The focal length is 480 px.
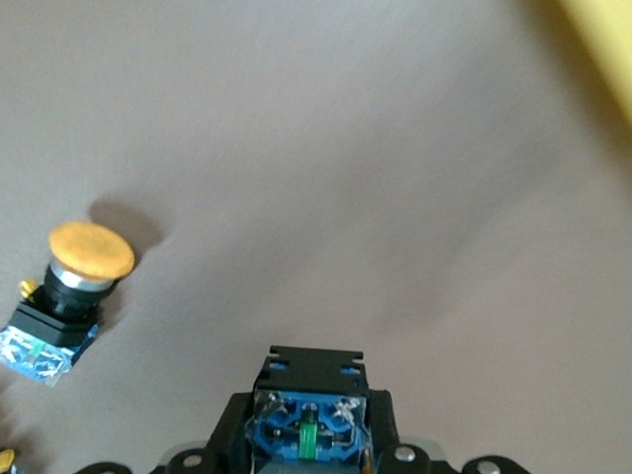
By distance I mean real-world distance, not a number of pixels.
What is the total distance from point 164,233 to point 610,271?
0.246m

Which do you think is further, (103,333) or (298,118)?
(103,333)

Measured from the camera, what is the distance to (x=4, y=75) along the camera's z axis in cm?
22.3

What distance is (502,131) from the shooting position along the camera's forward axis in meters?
0.234

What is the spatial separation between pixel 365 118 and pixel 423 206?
0.055 m

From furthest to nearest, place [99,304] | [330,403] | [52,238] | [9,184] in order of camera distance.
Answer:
[99,304]
[9,184]
[52,238]
[330,403]

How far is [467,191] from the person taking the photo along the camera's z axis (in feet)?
0.799

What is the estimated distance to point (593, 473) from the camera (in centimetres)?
30.5

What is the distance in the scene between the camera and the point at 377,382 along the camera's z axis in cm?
27.9

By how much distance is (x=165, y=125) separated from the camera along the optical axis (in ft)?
0.759

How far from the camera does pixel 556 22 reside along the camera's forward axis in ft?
0.713

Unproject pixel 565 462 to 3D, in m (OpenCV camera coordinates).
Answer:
(0.165, 0.149, 0.301)

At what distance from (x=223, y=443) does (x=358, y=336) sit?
0.151 meters

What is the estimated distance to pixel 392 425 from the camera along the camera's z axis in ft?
0.434

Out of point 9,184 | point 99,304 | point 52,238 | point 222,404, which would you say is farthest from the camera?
point 222,404

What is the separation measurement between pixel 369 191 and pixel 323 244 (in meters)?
0.037

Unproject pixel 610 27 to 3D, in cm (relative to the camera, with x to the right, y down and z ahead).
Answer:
(12.4, -8.9, 19.3)

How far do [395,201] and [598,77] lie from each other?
116 mm

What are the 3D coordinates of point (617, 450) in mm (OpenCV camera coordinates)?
(200, 141, 299)

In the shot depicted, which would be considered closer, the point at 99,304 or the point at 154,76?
the point at 154,76

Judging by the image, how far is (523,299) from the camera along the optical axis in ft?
0.864

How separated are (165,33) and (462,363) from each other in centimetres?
23.5

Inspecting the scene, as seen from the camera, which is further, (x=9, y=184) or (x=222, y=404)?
(x=222, y=404)
